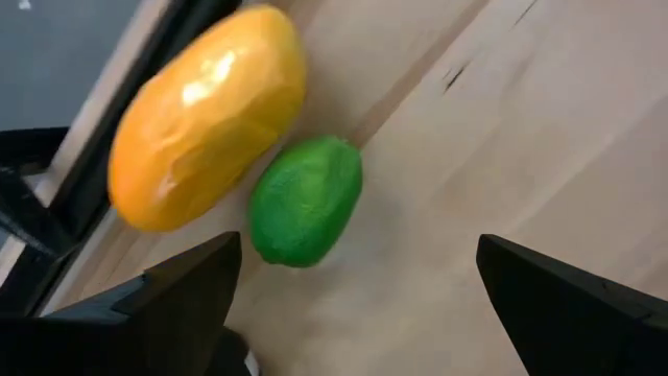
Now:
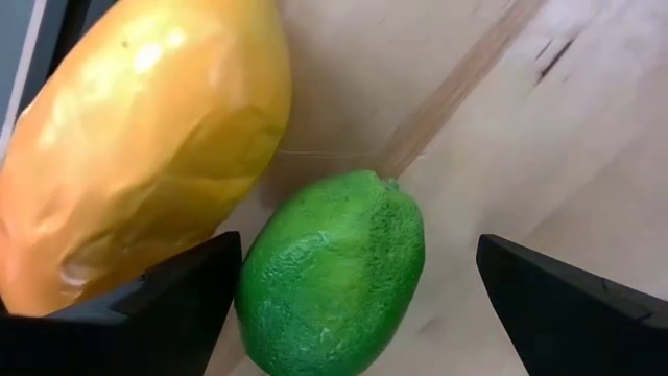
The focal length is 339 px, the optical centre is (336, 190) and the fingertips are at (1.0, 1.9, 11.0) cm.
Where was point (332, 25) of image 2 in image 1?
[329, 49]
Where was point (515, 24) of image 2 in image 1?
[433, 56]
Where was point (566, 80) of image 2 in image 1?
[461, 88]
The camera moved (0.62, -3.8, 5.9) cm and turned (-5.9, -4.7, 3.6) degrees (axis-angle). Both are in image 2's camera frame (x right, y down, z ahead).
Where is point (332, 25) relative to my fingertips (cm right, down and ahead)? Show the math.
Match in image 1: (329, 49)
Lens distortion: small
With the camera's turn undone = (329, 49) rotated by (5.9, 4.7, -3.6) degrees = (347, 6)
Shift in y = 6 - 25 = -19 px
Pixels from centre = 6 - 190 = -184 px
Depth = (focal length * move down - pixels from centre * move ahead) / shift = (339 * (-3.8) - (-184) * 5.9) / (-19) = (-1288.2 - (-1085.6)) / (-19) = -202.6 / (-19) = 10.7 cm
Right of the camera = (x - centre x) * depth / focal length = (332 - 336) * 10.7 / 339 = -0.1 cm
Down from the camera = (y - centre y) * depth / focal length = (25 - 190) * 10.7 / 339 = -5.2 cm
Offset = (right, down, depth) - fingertips = (-0.1, -5.2, 10.7) - (1.0, 1.9, 11.0) = (-1.1, -7.1, -0.3) cm
Is that point where the fingertips would close? no
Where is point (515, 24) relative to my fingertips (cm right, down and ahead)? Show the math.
Match in image 1: (433, 56)
Lens distortion: small
With the camera's turn undone = (433, 56) rotated by (5.9, 4.7, -3.6) degrees = (459, 2)
Shift in x = 459 - 515 = -56 px
Pixels from centre = 459 - 336 = 123 px
Depth = (focal length * move right - pixels from centre * move ahead) / shift = (339 * 0.62 - 123 * 5.9) / (-56) = (210.18 - 725.7) / (-56) = -515.52 / (-56) = 9.2 cm
Right of the camera = (x - centre x) * depth / focal length = (515 - 336) * 9.2 / 339 = 4.9 cm
Down from the camera = (y - centre y) * depth / focal length = (24 - 190) * 9.2 / 339 = -4.5 cm
Offset = (right, down, depth) - fingertips = (4.9, -4.5, 9.2) - (1.0, 1.9, 11.0) = (3.9, -6.4, -1.8) cm
Is that point where the fingertips would close? no
